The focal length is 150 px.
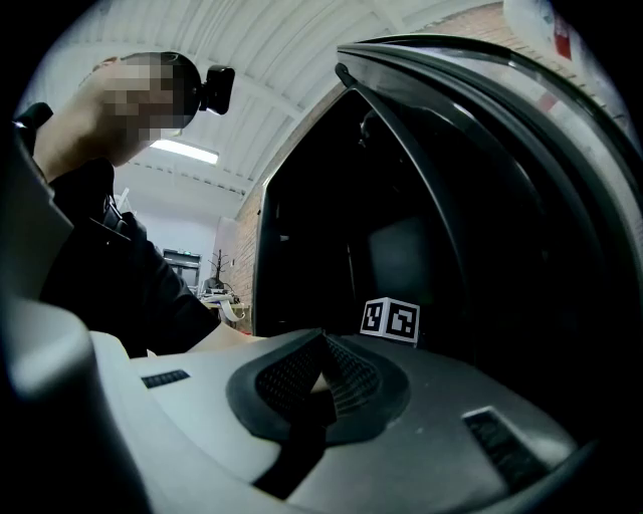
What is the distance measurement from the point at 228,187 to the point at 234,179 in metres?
0.25

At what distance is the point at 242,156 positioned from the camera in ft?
6.26

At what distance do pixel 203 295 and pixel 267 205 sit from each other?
1.44 meters

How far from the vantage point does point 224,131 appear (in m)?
1.46

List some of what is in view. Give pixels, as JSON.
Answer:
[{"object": "open fridge door", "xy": [522, 201]}]

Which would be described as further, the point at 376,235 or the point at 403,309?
the point at 376,235

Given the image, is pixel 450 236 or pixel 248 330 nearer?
pixel 450 236

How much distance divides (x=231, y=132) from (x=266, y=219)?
2.22 meters

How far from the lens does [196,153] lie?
1.30m

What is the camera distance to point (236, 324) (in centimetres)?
162.3

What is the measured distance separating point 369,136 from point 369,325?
317 mm

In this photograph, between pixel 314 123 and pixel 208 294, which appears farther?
pixel 208 294

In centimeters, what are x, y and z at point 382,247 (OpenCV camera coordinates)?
(17.8, -2.6, 44.1)

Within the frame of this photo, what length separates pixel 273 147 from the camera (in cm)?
184.7

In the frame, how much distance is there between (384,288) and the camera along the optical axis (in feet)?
1.36

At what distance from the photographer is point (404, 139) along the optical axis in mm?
104

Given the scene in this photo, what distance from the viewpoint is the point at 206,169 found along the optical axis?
6.300ft

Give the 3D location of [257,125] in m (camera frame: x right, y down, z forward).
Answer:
(-0.853, -1.693, 1.526)
